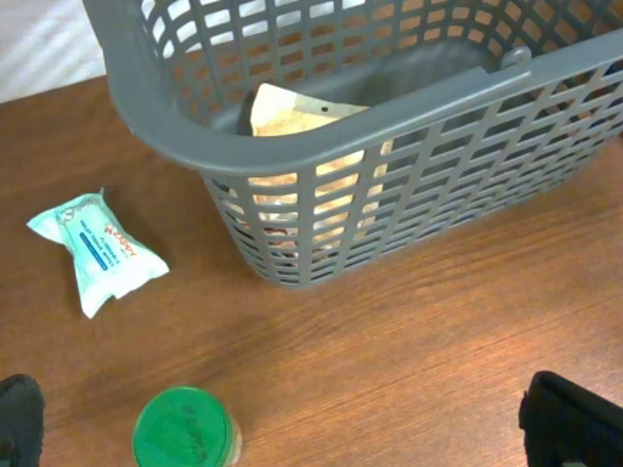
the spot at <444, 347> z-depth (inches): 16.9
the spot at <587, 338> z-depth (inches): 17.1
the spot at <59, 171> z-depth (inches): 20.7
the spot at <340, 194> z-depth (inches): 10.4
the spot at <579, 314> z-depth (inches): 17.5
